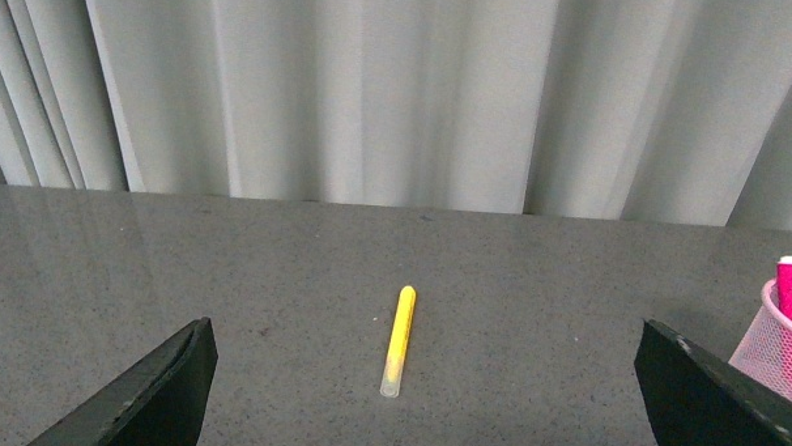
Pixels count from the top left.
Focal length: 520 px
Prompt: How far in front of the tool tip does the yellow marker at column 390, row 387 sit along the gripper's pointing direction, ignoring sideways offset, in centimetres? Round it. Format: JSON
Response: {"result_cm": 23}

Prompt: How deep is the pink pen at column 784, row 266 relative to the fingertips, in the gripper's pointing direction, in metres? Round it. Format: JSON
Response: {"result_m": 0.25}

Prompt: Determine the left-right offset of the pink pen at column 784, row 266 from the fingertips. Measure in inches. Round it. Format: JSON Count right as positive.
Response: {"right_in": 12}

